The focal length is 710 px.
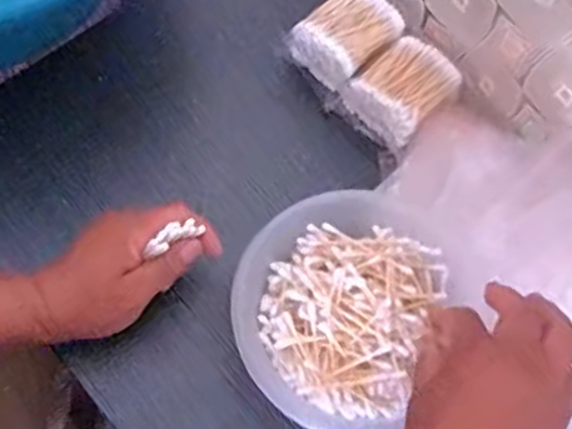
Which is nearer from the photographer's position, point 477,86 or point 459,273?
point 459,273

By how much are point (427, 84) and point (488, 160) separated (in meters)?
0.08

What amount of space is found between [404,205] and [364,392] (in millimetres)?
156

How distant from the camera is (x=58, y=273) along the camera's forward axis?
45.8cm

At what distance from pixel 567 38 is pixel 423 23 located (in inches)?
4.85

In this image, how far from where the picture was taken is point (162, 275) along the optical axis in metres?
0.47

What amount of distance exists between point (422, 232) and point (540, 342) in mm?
142

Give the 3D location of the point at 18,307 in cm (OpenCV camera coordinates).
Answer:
(-17.4, 6.0, 44.5)

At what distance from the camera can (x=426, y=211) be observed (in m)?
0.55

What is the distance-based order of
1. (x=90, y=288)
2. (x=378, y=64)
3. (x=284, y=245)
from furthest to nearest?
(x=378, y=64) > (x=284, y=245) > (x=90, y=288)

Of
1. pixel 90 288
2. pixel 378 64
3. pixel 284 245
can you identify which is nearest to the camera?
pixel 90 288

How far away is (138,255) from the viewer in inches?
18.03

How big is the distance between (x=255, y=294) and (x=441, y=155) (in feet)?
0.61

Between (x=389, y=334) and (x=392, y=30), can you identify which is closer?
(x=389, y=334)

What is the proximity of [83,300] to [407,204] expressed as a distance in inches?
10.02

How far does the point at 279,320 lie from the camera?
469mm

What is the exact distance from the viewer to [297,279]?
484 mm

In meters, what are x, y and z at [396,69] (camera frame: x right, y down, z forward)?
(0.084, -0.113, 0.585)

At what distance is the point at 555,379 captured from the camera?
0.41 meters

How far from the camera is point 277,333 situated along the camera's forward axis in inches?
18.34

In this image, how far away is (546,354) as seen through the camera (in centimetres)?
42.1

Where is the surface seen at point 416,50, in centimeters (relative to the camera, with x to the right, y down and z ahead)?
(10.1, -12.9, 59.4)
